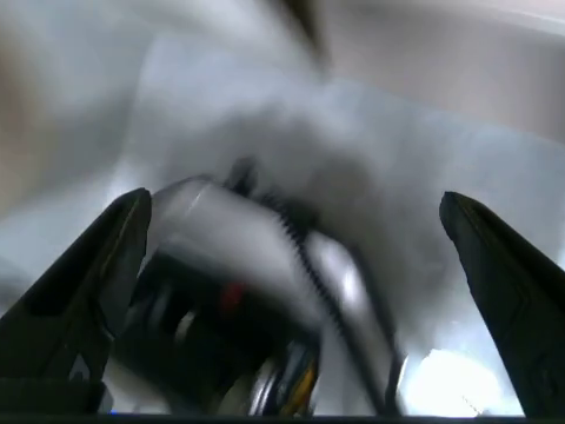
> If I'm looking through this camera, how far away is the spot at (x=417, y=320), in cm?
About 66.8 cm
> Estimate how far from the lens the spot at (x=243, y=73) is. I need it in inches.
About 28.7 in
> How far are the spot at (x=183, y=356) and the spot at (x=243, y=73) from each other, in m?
About 0.507 m
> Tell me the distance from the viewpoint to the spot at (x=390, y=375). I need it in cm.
About 50.6 cm
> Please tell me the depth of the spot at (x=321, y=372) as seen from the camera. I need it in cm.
About 49.8 cm
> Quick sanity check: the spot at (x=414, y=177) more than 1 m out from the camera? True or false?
False
